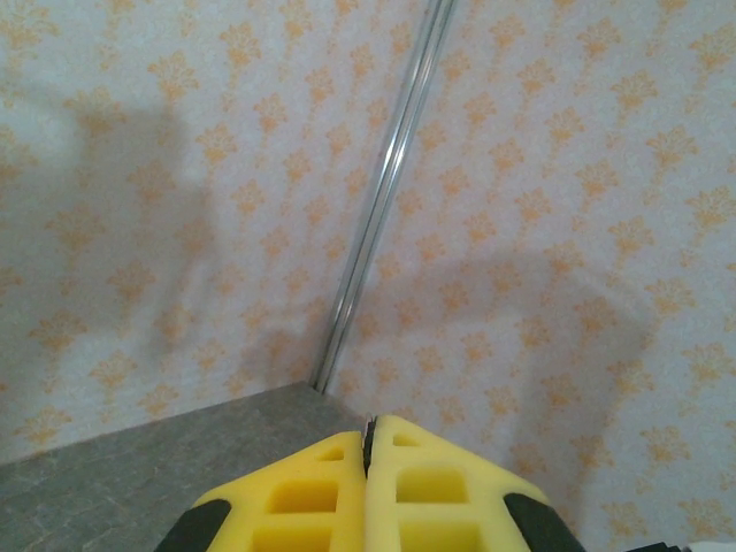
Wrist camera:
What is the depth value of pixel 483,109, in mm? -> About 742 mm.
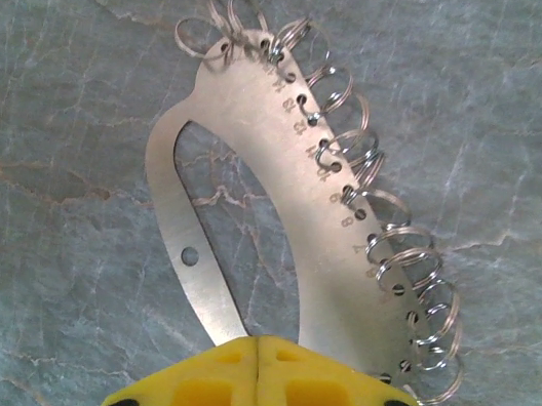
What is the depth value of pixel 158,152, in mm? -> About 174 mm.
